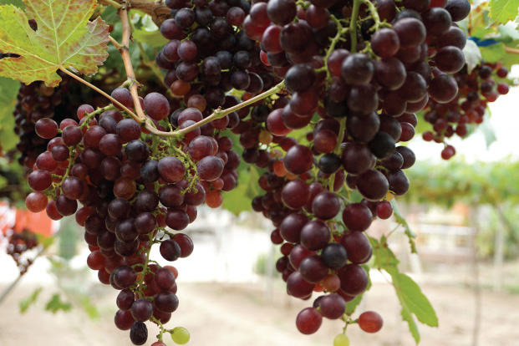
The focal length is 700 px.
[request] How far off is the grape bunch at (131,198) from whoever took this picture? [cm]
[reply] 49.9 cm.
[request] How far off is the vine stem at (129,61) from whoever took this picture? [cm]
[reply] 52.8 cm.
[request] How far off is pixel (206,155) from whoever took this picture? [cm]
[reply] 48.9 cm.
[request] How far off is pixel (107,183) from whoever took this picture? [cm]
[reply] 49.8 cm.
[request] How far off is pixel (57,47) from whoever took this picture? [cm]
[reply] 52.1 cm.
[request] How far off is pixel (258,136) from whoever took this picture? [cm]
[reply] 60.6 cm.
